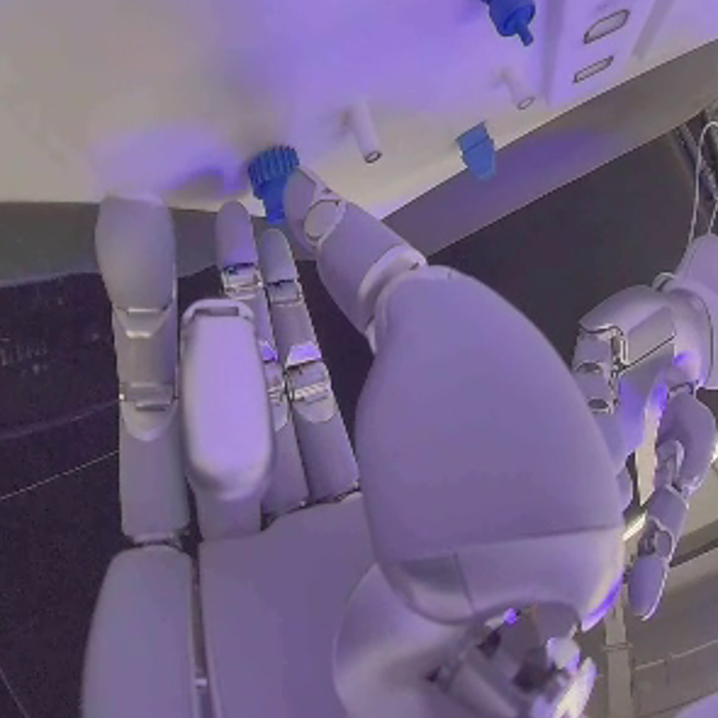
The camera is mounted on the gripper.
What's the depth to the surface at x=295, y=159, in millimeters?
Somewhere near 122 millimeters.
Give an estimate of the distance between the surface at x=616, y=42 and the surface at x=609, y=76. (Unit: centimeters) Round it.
They're about 5 centimeters apart.
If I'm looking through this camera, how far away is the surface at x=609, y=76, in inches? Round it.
The depth is 5 inches.
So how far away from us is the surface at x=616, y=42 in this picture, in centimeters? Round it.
10 centimeters from the camera.
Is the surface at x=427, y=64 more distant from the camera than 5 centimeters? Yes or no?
yes
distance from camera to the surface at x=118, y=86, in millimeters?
About 59 millimeters.
